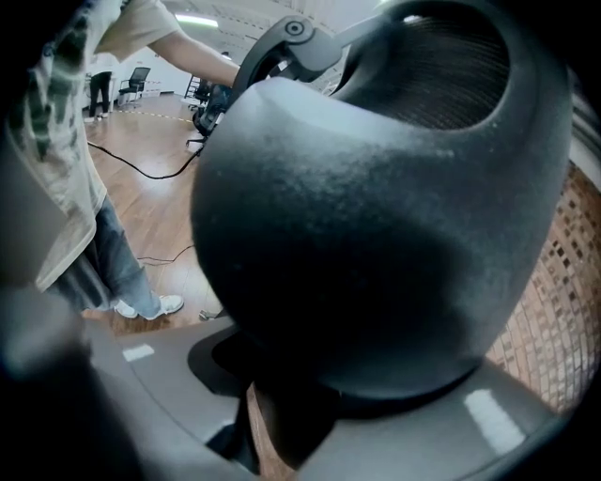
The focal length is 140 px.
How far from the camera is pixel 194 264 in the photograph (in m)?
0.915

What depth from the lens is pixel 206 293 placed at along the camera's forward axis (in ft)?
2.772

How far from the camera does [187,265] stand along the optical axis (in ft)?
2.880
